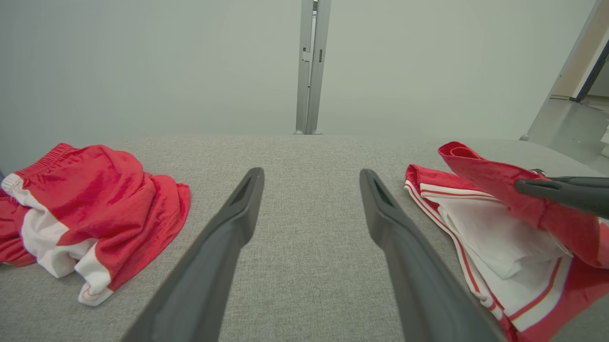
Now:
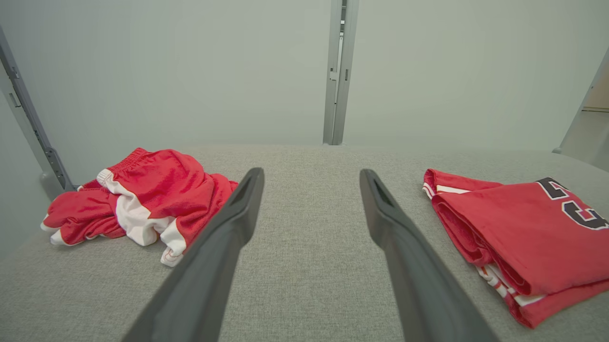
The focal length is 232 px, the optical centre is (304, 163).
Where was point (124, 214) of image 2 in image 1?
[32, 236]
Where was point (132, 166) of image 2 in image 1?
[50, 168]
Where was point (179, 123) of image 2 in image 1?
[130, 108]
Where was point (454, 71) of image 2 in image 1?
[431, 55]
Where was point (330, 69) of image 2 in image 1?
[302, 49]
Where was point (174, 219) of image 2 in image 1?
[95, 243]
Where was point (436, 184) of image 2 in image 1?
[419, 181]
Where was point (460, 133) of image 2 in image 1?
[435, 120]
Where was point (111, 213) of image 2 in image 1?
[16, 235]
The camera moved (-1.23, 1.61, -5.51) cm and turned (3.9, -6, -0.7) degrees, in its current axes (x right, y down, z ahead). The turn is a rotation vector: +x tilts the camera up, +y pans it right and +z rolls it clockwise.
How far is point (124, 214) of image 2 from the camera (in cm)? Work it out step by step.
In image 1: (32, 236)
Lens distortion: too large to triangulate
Estimated depth: about 27.1 cm
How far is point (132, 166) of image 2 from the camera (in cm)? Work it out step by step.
In image 1: (50, 168)
Lens distortion: too large to triangulate
Estimated depth: about 34.4 cm
